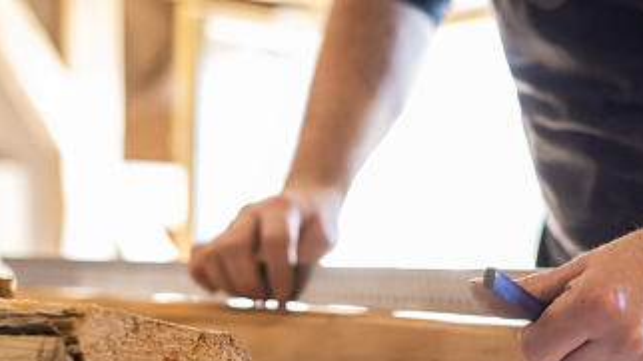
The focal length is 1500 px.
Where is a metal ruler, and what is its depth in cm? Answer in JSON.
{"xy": [316, 290], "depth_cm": 97.3}
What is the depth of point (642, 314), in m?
0.664
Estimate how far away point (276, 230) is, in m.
0.946
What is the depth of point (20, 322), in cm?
61.7
